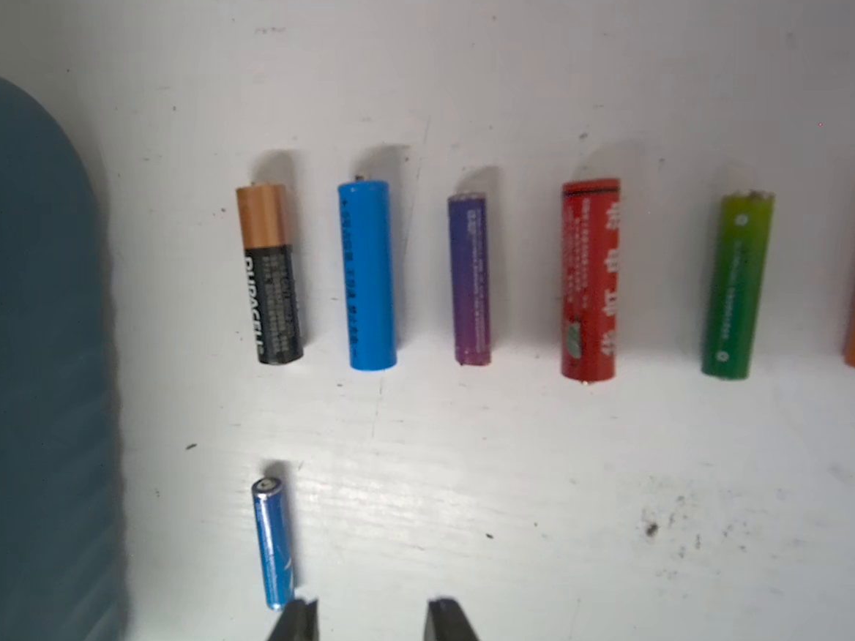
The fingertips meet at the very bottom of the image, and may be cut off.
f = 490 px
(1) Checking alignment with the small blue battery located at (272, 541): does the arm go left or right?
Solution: left
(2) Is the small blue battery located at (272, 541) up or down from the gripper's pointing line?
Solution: down
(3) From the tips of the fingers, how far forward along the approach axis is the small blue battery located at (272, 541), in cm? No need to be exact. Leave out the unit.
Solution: 6
